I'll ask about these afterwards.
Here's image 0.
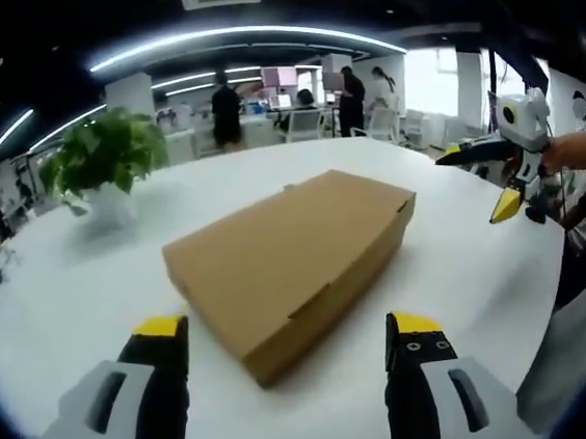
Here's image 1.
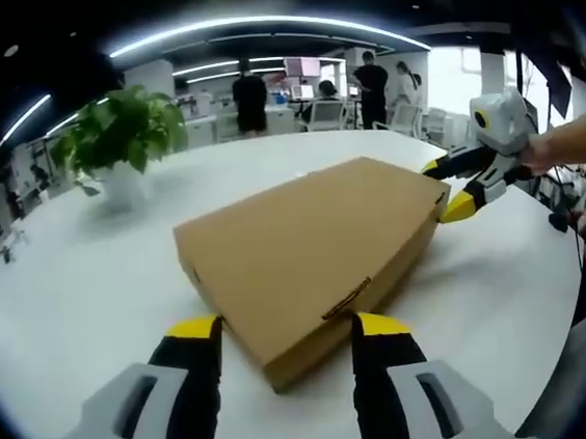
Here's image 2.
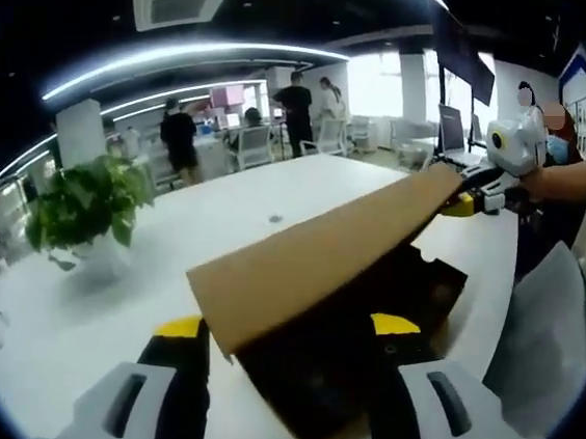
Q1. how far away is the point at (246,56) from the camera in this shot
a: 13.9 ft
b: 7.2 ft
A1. a

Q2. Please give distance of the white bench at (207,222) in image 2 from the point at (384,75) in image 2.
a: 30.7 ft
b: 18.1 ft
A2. b

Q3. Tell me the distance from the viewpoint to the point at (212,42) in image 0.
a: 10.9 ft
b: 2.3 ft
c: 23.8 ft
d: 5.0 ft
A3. a

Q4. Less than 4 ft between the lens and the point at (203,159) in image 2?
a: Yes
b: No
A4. b

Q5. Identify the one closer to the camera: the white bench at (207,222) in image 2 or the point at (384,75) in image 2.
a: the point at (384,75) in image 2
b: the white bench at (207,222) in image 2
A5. b

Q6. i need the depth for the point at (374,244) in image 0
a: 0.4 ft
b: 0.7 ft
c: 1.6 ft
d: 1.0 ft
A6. b

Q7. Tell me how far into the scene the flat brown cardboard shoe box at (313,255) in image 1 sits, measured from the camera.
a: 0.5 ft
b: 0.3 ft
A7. a

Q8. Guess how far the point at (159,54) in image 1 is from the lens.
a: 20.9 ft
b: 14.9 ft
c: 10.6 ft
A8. c

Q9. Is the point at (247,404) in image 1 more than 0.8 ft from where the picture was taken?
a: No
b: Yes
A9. a

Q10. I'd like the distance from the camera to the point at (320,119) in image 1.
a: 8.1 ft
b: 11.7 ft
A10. a

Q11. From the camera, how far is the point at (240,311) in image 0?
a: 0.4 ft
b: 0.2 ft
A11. a

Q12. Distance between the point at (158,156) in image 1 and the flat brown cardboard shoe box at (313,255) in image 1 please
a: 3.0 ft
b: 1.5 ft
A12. b

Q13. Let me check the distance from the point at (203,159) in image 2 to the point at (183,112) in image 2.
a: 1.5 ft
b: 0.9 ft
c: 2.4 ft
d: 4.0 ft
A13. c

